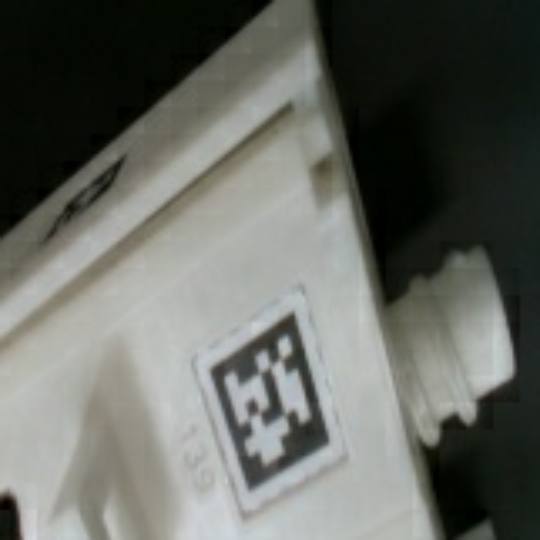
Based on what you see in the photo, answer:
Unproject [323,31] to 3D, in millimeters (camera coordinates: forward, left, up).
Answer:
(151, -15, 38)

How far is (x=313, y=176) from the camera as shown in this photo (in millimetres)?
103

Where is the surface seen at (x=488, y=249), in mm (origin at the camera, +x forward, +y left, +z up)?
(164, -67, 3)

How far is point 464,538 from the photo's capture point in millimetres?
186

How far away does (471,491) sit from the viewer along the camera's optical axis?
18.4 centimetres

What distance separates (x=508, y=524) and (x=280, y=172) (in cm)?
13.2

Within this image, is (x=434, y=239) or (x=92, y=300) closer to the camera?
(x=92, y=300)

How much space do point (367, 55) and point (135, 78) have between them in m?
0.07

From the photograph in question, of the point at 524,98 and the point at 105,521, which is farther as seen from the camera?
the point at 524,98

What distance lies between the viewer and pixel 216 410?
0.12 m

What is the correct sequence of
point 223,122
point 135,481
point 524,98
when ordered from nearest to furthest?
point 223,122, point 135,481, point 524,98

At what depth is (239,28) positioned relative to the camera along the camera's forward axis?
15.1 centimetres

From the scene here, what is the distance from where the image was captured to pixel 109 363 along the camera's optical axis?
0.372ft

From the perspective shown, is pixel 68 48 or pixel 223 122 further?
pixel 68 48

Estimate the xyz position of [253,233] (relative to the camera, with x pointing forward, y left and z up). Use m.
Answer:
(0.104, 0.003, 0.004)

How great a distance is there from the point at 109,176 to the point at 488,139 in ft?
0.35

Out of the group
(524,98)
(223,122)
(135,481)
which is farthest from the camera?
(524,98)

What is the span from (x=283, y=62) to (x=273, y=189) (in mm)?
14

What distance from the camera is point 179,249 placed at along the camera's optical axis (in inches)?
4.19

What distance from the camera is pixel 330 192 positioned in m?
0.10

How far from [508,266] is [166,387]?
0.359 feet

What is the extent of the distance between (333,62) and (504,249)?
62 millimetres

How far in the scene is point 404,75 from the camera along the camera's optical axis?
153 millimetres
